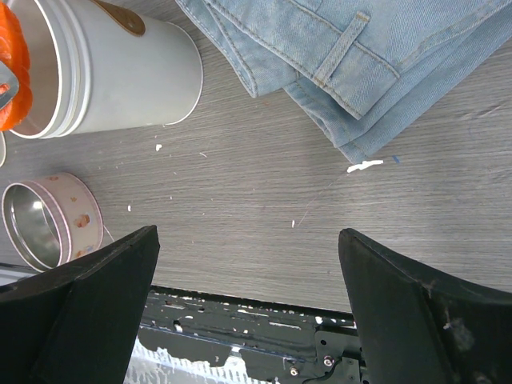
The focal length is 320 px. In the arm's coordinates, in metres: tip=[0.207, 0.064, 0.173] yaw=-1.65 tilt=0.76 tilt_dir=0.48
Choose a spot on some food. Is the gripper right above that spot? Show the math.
Food: at (14, 58)
Spot straight below the gripper: (329, 176)
Gap right in the picture ≈ -0.144 m
Gap up in the picture ≈ 0.087 m
Picture right, in the arm's axes = (cos(yaw), sin(yaw)) = (cos(-1.65), sin(-1.65)) = (-0.079, -0.997)
Picture up, in the arm's axes = (-sin(yaw), cos(yaw)) = (0.997, -0.079)
Move = gap right × picture right + gap up × picture up = -0.144 × (-0.079, -0.997) + 0.087 × (0.997, -0.079) = (0.098, 0.137) m
Target = tip + move = (0.207, 0.064) + (0.098, 0.137) = (0.305, 0.201) m
Distance to move = √(0.098² + 0.137²) = 0.168 m
Lined up (within 0.02 m)? 0.168 ≥ 0.02, so no
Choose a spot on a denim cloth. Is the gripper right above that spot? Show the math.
Denim cloth: at (365, 64)
Spot straight below the gripper: (329, 176)
Gap right in the picture ≈ 0.030 m
Gap up in the picture ≈ 0.091 m
Picture right, in the arm's axes = (cos(yaw), sin(yaw)) = (cos(-1.65), sin(-1.65)) = (-0.079, -0.997)
Picture up, in the arm's axes = (-sin(yaw), cos(yaw)) = (0.997, -0.079)
Move = gap right × picture right + gap up × picture up = 0.030 × (-0.079, -0.997) + 0.091 × (0.997, -0.079) = (0.088, -0.037) m
Target = tip + move = (0.207, 0.064) + (0.088, -0.037) = (0.295, 0.027) m
Distance to move = √(0.088² + (-0.037)²) = 0.095 m
Lined up (within 0.02 m)? 0.095 ≥ 0.02, so no
